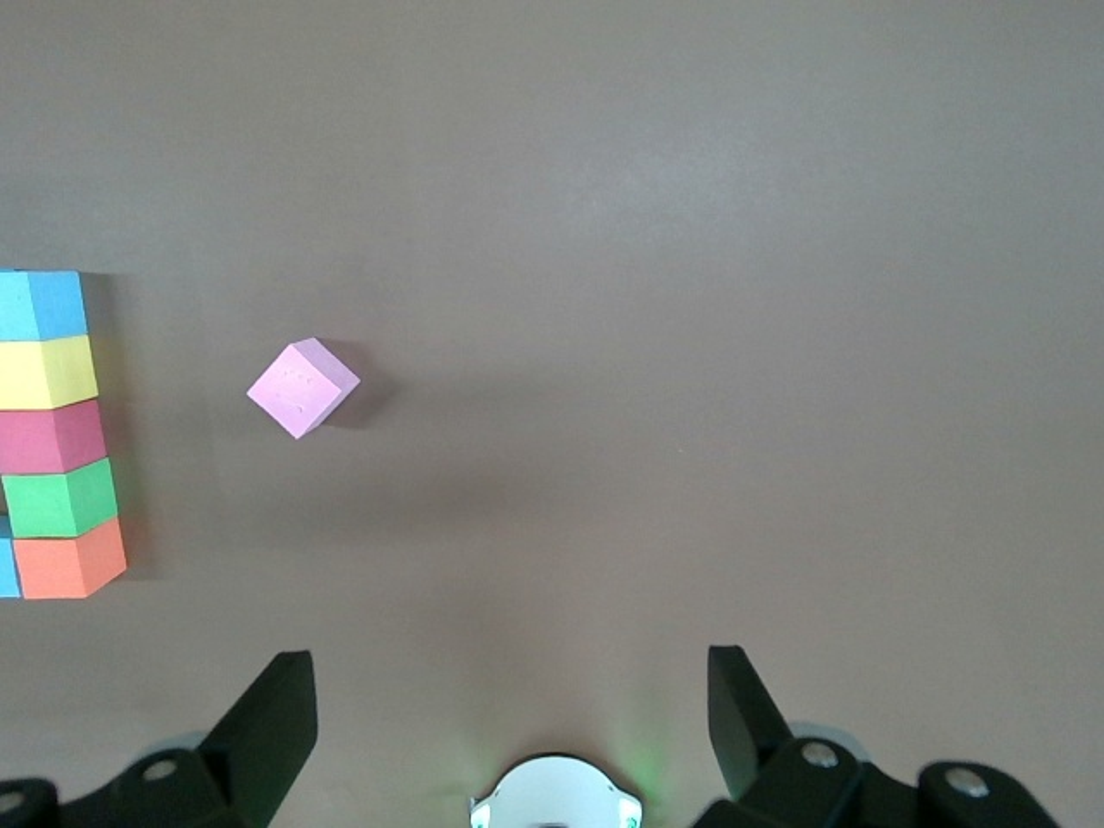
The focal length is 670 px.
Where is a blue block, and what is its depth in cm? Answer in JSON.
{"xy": [40, 301], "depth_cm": 58.1}
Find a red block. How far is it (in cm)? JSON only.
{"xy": [52, 440], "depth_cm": 59.4}
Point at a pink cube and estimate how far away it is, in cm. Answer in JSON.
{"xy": [307, 380], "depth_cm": 58.2}
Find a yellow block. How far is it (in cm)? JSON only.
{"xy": [43, 375], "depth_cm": 58.2}
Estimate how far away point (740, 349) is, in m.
0.631
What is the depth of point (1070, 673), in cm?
70.0
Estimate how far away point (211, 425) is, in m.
0.653
